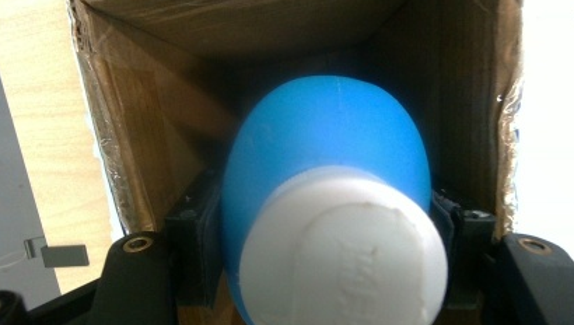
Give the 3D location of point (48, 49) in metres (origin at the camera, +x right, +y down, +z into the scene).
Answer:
(-0.204, -0.097, 0.257)

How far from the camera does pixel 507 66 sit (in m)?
0.068

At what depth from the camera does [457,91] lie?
85 millimetres

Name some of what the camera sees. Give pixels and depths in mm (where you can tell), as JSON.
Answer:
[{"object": "blue bottle", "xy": [324, 151]}, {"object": "white cap", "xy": [345, 264]}, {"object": "box", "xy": [161, 136], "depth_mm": 99}]

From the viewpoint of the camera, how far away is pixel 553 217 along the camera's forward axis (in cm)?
23.5

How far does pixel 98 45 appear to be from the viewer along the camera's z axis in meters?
0.072

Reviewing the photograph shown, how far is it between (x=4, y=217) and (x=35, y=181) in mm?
101

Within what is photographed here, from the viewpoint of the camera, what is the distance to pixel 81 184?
27.5cm

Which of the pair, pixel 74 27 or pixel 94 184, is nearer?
pixel 74 27

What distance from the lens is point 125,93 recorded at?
8.1 cm

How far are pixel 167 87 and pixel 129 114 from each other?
0.028 meters

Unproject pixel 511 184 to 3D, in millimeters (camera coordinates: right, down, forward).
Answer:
(54, 5, 72)

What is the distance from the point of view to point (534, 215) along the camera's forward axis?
236 mm

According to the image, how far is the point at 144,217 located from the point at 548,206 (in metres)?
0.286

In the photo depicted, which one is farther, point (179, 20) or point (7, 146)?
point (7, 146)

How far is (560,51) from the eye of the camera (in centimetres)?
21.6

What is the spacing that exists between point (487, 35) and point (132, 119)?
0.092 meters

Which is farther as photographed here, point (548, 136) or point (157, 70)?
point (548, 136)
